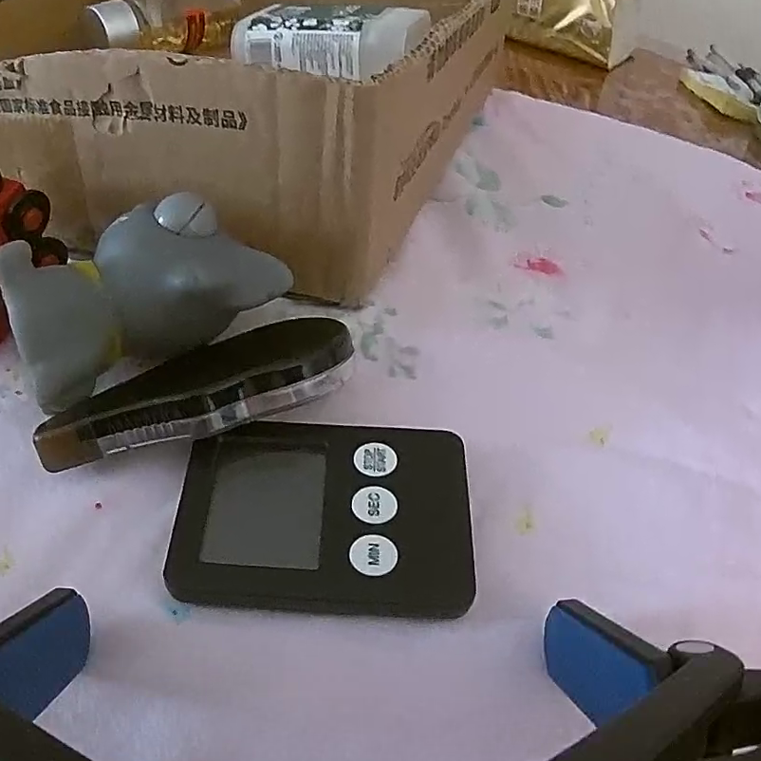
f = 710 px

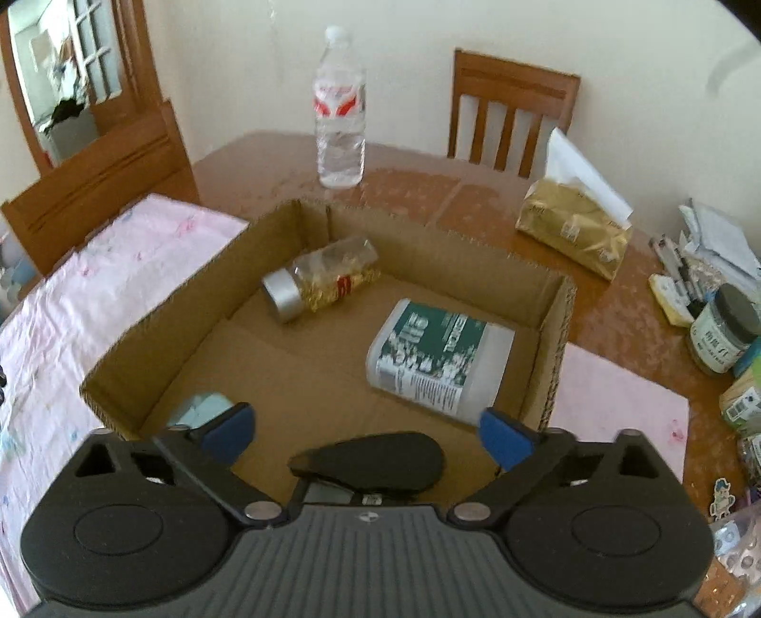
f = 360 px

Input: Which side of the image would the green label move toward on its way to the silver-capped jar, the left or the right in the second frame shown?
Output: left
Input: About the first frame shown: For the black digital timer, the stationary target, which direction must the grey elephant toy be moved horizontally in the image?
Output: right
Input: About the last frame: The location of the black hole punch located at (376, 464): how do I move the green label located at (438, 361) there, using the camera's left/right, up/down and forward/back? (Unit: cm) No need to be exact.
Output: left by 4 cm; down by 6 cm; back by 2 cm
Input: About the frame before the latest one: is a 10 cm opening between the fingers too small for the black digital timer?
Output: no
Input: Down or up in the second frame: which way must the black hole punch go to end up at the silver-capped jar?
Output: up
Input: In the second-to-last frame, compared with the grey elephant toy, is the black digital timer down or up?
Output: down
